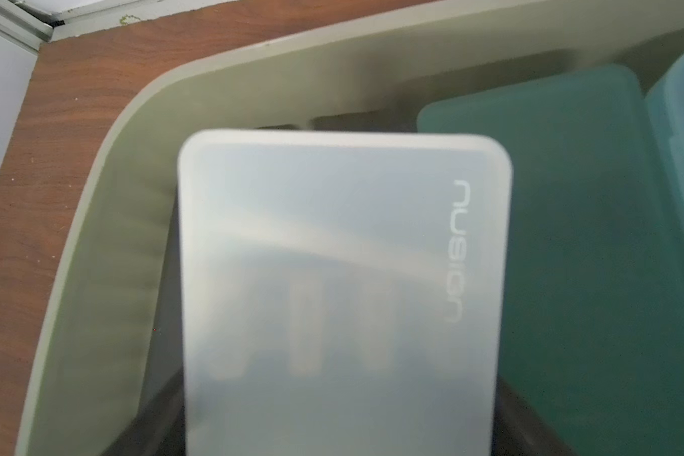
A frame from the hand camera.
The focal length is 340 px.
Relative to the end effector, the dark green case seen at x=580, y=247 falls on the right.
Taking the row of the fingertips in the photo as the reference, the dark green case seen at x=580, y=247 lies above it.
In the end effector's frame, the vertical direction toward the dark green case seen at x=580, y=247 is up.
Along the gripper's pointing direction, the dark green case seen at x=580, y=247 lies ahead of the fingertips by 2.3 centimeters.
